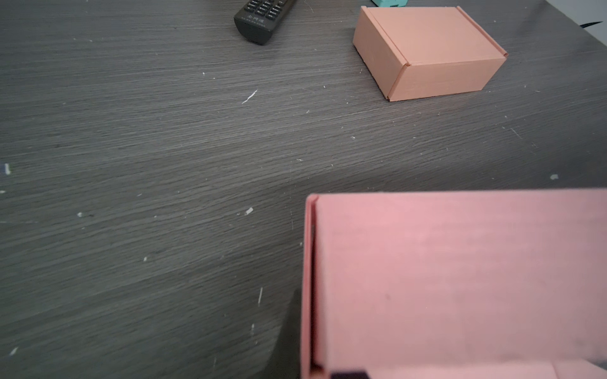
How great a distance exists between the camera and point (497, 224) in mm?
61

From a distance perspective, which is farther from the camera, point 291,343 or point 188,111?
point 188,111

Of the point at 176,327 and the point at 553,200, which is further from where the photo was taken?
the point at 176,327

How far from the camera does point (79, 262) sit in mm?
137

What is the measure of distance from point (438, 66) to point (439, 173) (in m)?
0.107

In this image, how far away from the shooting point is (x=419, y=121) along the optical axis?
0.786 ft

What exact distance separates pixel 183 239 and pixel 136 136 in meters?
0.100

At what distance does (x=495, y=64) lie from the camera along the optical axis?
251 mm

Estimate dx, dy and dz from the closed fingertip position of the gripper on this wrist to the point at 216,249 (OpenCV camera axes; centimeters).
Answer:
(-6.7, -0.5, 5.8)

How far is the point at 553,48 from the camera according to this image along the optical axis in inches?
14.55

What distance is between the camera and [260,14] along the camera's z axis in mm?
246

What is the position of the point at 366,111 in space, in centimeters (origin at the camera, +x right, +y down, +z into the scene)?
(6.0, -7.0, 23.4)

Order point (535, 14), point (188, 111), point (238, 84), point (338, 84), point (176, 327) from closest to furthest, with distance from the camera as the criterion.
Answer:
1. point (176, 327)
2. point (188, 111)
3. point (238, 84)
4. point (338, 84)
5. point (535, 14)

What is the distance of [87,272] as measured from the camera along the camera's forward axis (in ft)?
0.445

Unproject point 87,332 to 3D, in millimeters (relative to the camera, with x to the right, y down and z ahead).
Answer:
(-130, 83, 123)

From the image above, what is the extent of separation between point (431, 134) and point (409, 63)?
74 mm

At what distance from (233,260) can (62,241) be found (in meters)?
0.112

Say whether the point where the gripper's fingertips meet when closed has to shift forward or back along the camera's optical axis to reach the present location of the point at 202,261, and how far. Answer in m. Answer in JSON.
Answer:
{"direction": "forward", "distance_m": 0.053}

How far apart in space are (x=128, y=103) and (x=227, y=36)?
133 millimetres

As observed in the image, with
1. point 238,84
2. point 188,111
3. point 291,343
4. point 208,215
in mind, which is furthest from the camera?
point 238,84

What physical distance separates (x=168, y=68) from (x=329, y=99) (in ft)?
0.564

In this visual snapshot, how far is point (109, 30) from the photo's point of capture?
0.233m

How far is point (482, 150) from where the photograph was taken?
23.3 centimetres

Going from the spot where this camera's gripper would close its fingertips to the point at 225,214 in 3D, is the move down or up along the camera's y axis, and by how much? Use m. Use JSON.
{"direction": "up", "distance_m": 0.026}

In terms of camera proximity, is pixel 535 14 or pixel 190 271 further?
pixel 535 14

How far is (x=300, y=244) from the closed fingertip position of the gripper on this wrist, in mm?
69

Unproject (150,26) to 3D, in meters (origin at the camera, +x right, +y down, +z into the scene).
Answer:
(-0.187, -0.167, 0.245)
